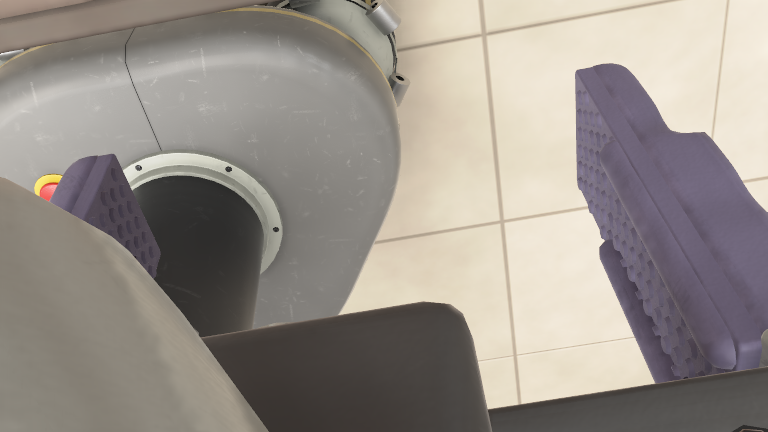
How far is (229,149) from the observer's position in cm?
76.1

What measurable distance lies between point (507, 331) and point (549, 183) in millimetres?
324

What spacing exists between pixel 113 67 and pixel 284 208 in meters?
0.227

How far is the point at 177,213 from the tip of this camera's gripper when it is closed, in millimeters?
578

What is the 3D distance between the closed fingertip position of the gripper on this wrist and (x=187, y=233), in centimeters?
55.5

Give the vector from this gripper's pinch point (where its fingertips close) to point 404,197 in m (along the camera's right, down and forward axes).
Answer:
(0.038, -0.018, 0.972)

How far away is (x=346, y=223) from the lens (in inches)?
32.55

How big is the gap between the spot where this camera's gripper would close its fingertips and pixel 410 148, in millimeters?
924

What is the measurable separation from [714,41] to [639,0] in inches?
5.12

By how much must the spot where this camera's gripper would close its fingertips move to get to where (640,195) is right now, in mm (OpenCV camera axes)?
(46, 7, -45)

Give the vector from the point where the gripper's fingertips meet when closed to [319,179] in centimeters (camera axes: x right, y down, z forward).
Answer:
(-6.3, -2.9, 63.1)

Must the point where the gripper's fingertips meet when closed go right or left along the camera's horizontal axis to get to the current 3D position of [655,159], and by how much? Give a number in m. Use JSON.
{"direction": "right", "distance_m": 0.050}

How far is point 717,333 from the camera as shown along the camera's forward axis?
0.090 m

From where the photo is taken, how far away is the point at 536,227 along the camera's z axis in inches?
46.41

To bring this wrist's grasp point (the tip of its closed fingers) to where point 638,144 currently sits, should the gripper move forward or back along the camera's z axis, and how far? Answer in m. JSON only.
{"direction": "back", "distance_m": 0.035}

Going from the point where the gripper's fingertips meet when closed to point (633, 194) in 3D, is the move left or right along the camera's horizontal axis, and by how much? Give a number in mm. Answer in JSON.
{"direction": "right", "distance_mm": 45}

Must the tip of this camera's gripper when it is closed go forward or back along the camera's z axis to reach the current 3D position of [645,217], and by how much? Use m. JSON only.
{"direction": "back", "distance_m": 0.049}

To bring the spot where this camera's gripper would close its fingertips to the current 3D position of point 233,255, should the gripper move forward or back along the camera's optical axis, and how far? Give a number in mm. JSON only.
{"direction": "forward", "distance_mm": 543}

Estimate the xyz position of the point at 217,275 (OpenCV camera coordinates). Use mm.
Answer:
(-150, 54, 664)

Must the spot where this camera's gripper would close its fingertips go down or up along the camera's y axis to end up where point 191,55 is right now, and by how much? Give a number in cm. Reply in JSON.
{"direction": "up", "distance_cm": 14.2}
